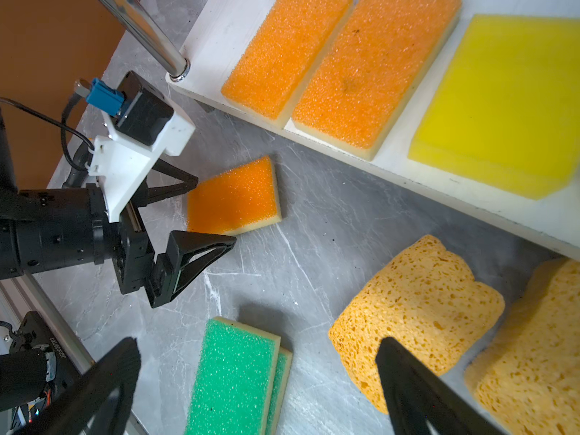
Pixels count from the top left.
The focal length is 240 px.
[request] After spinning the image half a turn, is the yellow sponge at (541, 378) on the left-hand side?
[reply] Yes.
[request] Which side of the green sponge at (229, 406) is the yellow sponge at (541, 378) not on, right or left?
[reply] Left.
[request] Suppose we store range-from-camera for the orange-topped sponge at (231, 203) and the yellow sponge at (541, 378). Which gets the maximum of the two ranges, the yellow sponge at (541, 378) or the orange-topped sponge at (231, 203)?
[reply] The orange-topped sponge.
